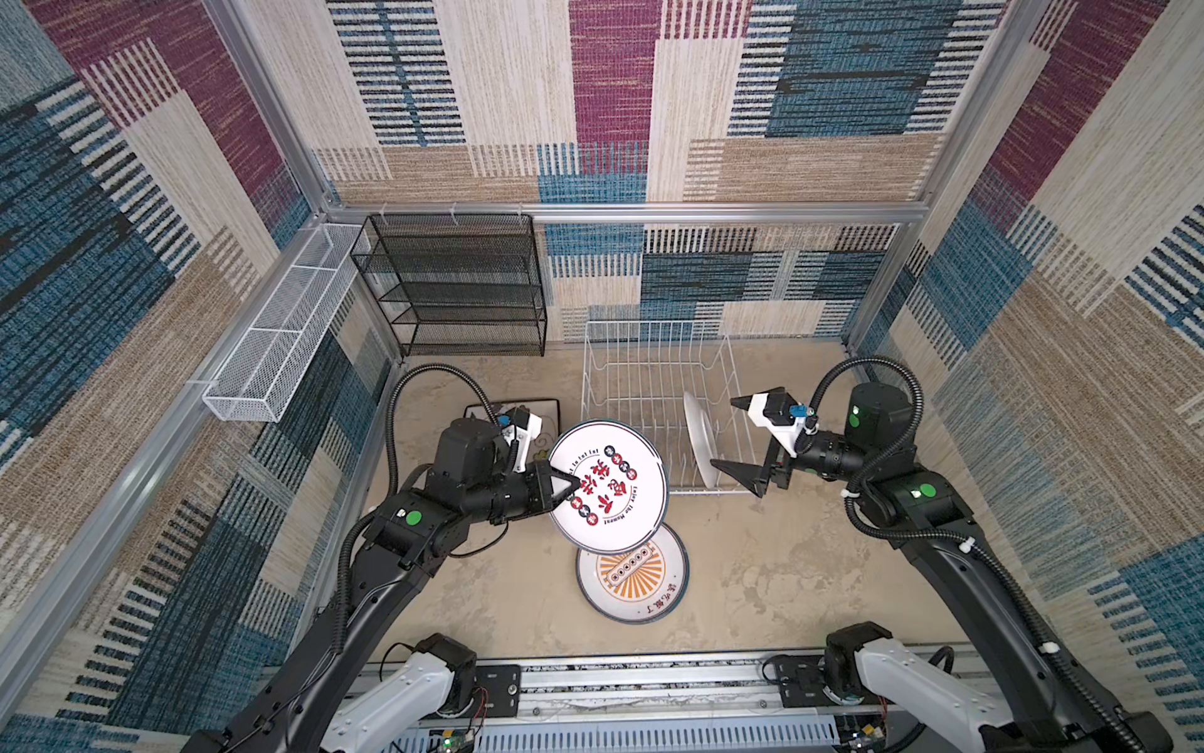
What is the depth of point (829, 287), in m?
1.15
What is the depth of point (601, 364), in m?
1.17
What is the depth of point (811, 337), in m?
1.26
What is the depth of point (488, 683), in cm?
75.1
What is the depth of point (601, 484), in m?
0.71
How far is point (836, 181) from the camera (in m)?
0.94
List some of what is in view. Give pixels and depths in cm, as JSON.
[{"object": "black mesh shelf rack", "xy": [448, 285], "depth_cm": 111.7}]
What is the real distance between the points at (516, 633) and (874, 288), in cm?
105.6
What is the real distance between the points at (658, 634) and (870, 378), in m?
0.83
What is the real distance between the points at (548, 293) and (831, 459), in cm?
77.4
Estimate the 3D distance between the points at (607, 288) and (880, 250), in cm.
62.1
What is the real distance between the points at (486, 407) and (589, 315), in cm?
61.7
